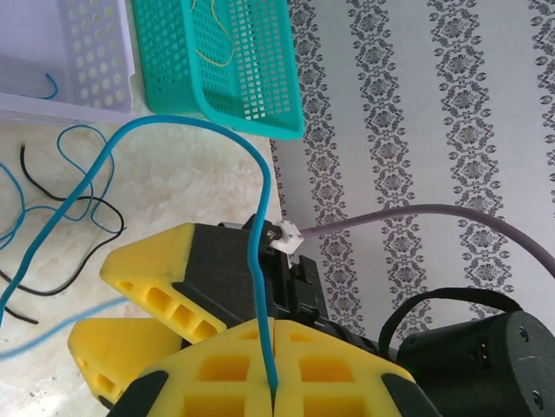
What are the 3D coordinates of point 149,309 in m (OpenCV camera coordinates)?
(-0.049, 0.039, 0.136)

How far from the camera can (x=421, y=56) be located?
59.2cm

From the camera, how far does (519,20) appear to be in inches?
20.53

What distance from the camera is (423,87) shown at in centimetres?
59.8

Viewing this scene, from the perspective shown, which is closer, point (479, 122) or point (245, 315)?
point (245, 315)

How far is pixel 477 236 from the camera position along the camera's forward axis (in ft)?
1.925

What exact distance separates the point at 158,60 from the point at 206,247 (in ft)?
1.017

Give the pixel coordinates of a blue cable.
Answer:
[173, 120]

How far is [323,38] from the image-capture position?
0.672 m

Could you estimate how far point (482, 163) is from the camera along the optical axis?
569 millimetres

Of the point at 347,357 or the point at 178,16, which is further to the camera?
the point at 178,16

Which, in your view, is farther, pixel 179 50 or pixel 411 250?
pixel 411 250

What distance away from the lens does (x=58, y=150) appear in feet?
1.020

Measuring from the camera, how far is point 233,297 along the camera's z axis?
132 millimetres

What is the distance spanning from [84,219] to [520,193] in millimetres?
627

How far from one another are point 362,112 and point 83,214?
52.1cm

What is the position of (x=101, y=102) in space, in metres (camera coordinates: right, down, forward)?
(-0.152, -0.097, 0.302)

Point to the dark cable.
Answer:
(63,287)

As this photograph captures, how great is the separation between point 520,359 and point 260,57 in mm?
538
